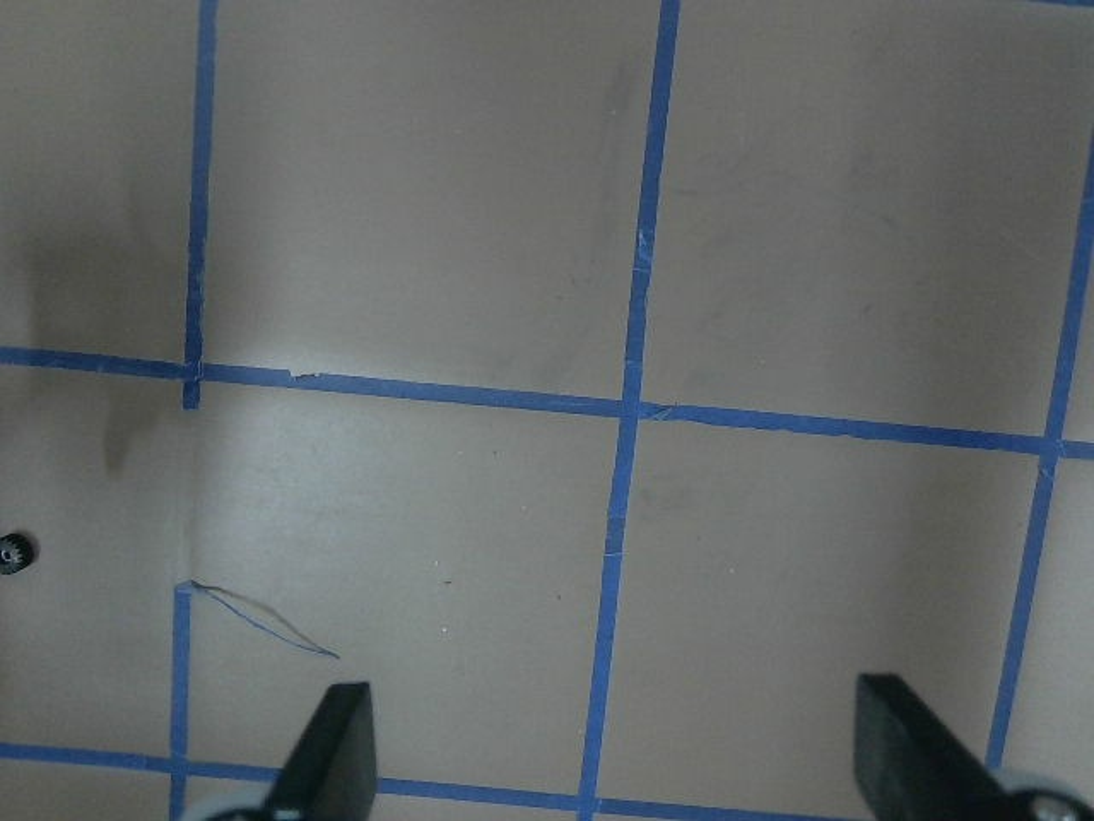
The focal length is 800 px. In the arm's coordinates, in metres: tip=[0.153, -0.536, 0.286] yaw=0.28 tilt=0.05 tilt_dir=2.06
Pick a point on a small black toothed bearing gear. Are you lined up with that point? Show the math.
Small black toothed bearing gear: at (17, 548)
Going straight down, the gripper lands at: (578, 479)
Gap right in the image ~ -0.319 m
Gap up in the image ~ -0.032 m
Image right, in the arm's axes = (cos(yaw), sin(yaw)) = (cos(0.28), sin(0.28)) = (0.961, 0.276)
Image up, in the arm's axes = (-sin(yaw), cos(yaw)) = (-0.276, 0.961)
Move = gap right * image right + gap up * image up = -0.319 * (0.961, 0.276) + (-0.032) * (-0.276, 0.961) = (-0.298, -0.119) m
Target = tip + move = (0.153, -0.536) + (-0.298, -0.119) = (-0.145, -0.655) m
Length of the move = sqrt((-0.298)**2 + (-0.119)**2) = 0.321 m
Lined up (within 0.02 m)? 0.321 >= 0.02, so no
